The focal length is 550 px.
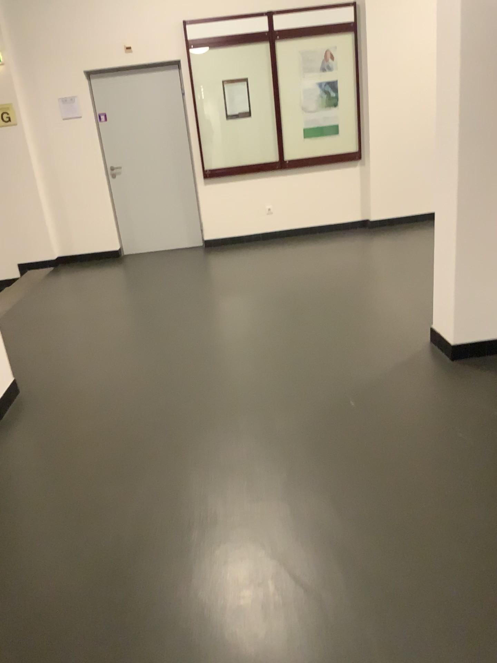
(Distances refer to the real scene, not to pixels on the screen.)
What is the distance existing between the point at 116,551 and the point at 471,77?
2532 mm

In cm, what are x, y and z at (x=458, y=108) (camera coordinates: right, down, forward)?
(100, -102, 262)

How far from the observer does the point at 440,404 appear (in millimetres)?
2662

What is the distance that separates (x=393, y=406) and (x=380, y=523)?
2.75ft

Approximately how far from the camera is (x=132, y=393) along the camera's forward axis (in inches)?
122

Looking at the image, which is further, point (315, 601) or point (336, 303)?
point (336, 303)

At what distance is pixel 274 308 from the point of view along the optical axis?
420 cm

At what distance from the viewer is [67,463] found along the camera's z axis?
2500mm

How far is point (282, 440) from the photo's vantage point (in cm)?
251

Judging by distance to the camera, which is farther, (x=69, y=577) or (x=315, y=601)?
(x=69, y=577)

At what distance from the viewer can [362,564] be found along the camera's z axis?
177 centimetres

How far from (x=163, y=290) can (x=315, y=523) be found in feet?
10.9

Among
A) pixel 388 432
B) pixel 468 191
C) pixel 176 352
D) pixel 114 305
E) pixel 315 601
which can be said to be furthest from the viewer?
pixel 114 305

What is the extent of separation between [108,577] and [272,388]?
1.40 metres

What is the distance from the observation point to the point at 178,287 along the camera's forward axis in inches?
196

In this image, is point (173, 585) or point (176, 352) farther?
point (176, 352)

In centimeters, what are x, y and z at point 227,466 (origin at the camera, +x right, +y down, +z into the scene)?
(-8, 61, 236)

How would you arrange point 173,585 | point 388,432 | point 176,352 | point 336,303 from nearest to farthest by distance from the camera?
point 173,585 < point 388,432 < point 176,352 < point 336,303

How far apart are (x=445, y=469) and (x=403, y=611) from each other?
73 centimetres

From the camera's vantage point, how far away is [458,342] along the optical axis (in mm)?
2994

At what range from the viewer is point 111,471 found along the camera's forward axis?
240cm

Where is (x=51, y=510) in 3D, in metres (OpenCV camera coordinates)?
(-0.78, 0.74, 2.20)

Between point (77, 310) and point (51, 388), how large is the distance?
151cm
